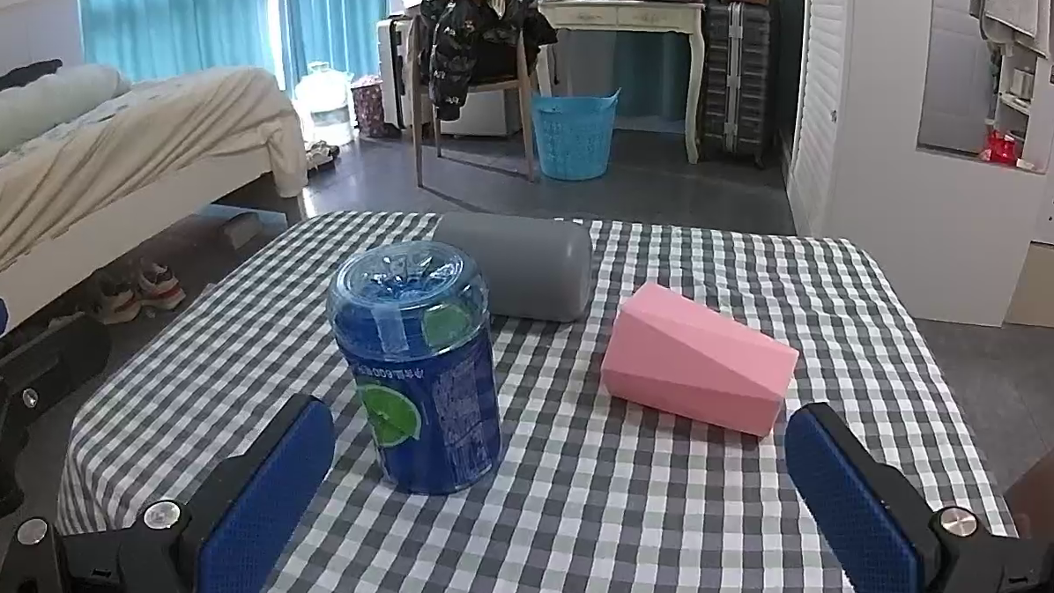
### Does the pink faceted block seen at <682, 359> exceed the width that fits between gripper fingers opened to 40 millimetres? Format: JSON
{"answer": true}

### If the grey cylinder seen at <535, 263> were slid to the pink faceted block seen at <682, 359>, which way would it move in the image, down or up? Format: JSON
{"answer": "down"}

